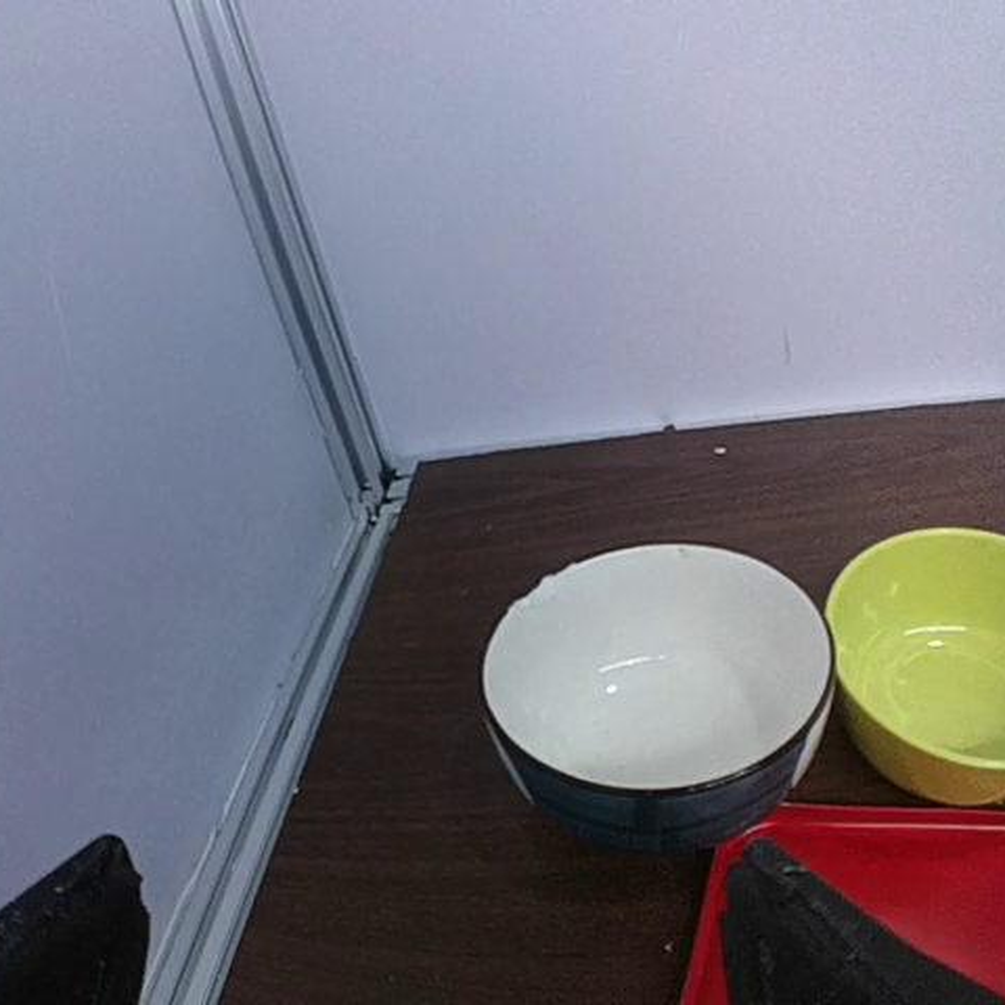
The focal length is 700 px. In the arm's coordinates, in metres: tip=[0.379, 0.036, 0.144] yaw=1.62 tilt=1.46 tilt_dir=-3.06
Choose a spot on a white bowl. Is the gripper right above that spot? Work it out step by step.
White bowl: pixel (660, 681)
Where the gripper would land: below the picture
Gap right in the picture ≈ 0.059 m
Gap up in the picture ≈ 0.129 m
Picture right, in the arm's axes = (cos(yaw), sin(yaw)) = (cos(1.62), sin(1.62)) = (-0.049, 0.999)
Picture up, in the arm's axes = (-sin(yaw), cos(yaw)) = (-0.999, -0.049)
Move = gap right · picture right + gap up · picture up = 0.059 · (-0.049, 0.999) + 0.129 · (-0.999, -0.049) = (-0.132, 0.053) m
Target = tip + move = (0.379, 0.036) + (-0.132, 0.053) = (0.247, 0.089) m
Length of the move = √((-0.132)² + 0.053²) = 0.142 m
Lined up (within 0.02 m)? 0.142 ≥ 0.02, so no
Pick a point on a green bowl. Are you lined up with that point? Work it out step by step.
Green bowl: pixel (959, 660)
Where the gripper would land: below the picture
Gap right in the picture ≈ 0.188 m
Gap up in the picture ≈ 0.114 m
Picture right, in the arm's axes = (cos(yaw), sin(yaw)) = (cos(1.62), sin(1.62)) = (-0.049, 0.999)
Picture up, in the arm's axes = (-sin(yaw), cos(yaw)) = (-0.999, -0.049)
Move = gap right · picture right + gap up · picture up = 0.188 · (-0.049, 0.999) + 0.114 · (-0.999, -0.049) = (-0.123, 0.182) m
Target = tip + move = (0.379, 0.036) + (-0.123, 0.182) = (0.256, 0.218) m
Length of the move = √((-0.123)² + 0.182²) = 0.220 m
Lined up (within 0.02 m)? 0.220 ≥ 0.02, so no
